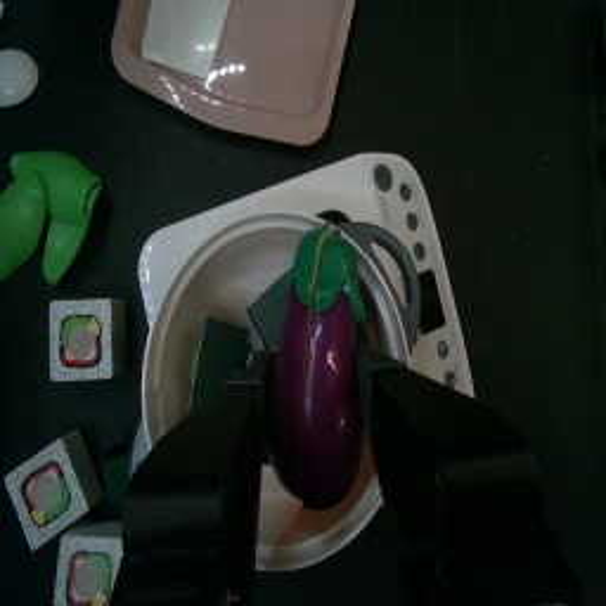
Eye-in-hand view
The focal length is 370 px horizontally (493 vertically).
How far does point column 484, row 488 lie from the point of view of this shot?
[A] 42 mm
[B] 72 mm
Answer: B
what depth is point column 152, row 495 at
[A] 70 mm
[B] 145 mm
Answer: A
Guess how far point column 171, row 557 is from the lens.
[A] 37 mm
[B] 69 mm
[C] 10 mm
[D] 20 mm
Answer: B
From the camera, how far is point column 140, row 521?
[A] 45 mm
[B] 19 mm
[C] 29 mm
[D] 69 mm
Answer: D
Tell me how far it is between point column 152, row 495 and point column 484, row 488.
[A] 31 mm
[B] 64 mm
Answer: B
